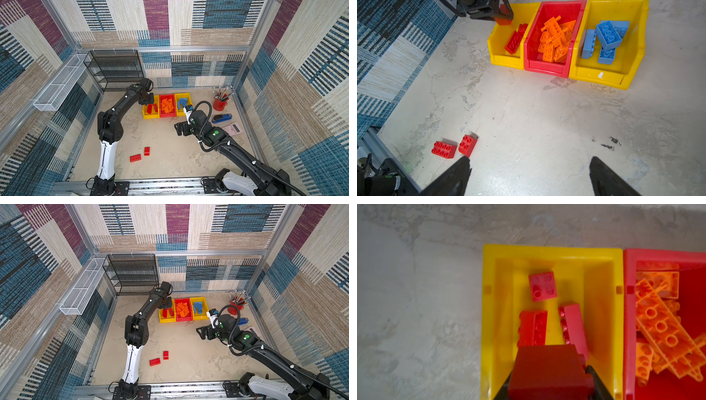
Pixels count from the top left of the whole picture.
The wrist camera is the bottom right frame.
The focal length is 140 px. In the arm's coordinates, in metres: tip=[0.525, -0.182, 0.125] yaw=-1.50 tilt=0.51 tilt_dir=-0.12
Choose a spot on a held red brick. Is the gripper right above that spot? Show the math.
Held red brick: pixel (549, 379)
Where the gripper would land: (550, 372)
Offset right in the image ~ -0.002 m
Offset up in the image ~ 0.008 m (measured in the arm's xy plane; from this camera angle, the point appears below the landing spot)
Image right, in the arm's axes = (cos(yaw), sin(yaw)) = (cos(-1.50), sin(-1.50)) = (0.071, -0.997)
Image up, in the arm's axes = (-sin(yaw), cos(yaw)) = (0.997, 0.071)
Move = offset right * image right + offset up * image up = -0.002 * (0.071, -0.997) + 0.008 * (0.997, 0.071) = (0.008, 0.003) m
Target = tip + move = (0.525, -0.182) + (0.008, 0.003) = (0.533, -0.179) m
Distance to move = sqrt(0.008**2 + 0.003**2) = 0.009 m
Lined up (within 0.02 m)? 0.009 < 0.02, so yes
